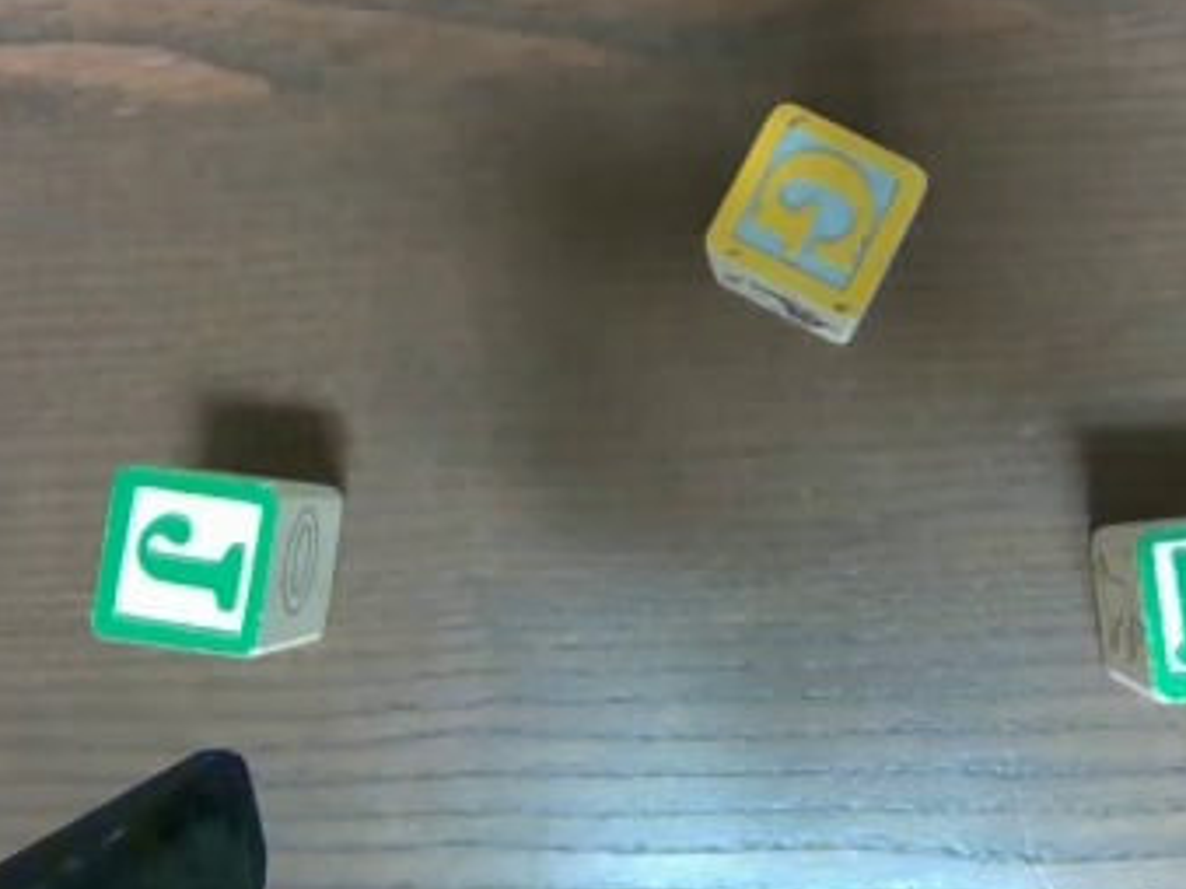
- Can I get the width of the yellow-faced cube near (820,208)?
[A] 54 mm
[B] 175 mm
[C] 30 mm
[D] 97 mm
- C
- Where along the depth axis is the yellow-faced cube near (820,208), counting from the camera?
[A] 198 mm
[B] 431 mm
[C] 292 mm
- A
- the depth at the pale-sided cube near (222,554)?
[A] 196 mm
[B] 374 mm
- A
